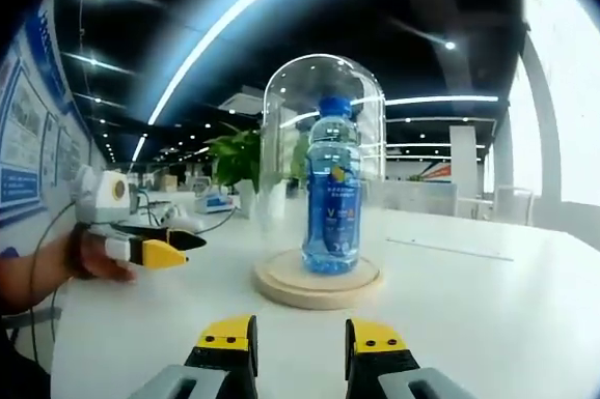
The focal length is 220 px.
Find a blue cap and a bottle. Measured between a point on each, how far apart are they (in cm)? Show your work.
Blue cap: pixel (331, 107), depth ≈ 23.3 cm
Bottle: pixel (331, 241), depth ≈ 24.0 cm
Offset in the image plane ≈ 15.5 cm
Depth offset = 24.0 - 23.3 = 0.7 cm
Total distance = sqrt(offset in the image plane^2 + depth offset^2) = sqrt(15.5^2 + 0.7^2) = 15.5 cm
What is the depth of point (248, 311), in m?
0.191
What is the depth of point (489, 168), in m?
3.615
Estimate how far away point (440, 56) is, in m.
2.032
